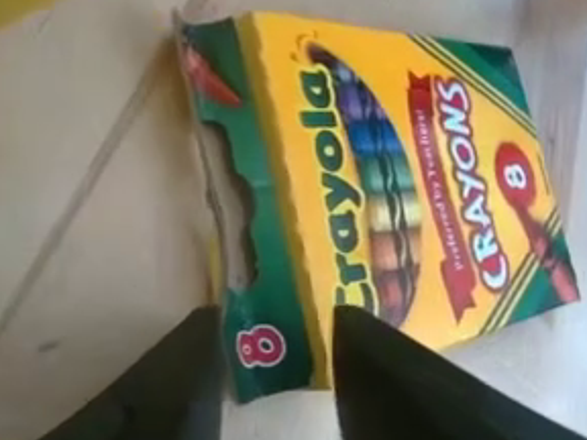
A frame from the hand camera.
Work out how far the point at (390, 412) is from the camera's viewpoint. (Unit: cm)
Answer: It's about 8.1 centimeters away.
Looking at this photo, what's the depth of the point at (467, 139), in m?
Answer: About 0.163 meters.
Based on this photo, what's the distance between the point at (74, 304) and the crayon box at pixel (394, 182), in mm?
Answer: Close to 72 millimeters.
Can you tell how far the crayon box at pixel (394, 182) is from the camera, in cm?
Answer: 14.4 centimeters or so.
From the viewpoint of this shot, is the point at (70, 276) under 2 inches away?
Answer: nope
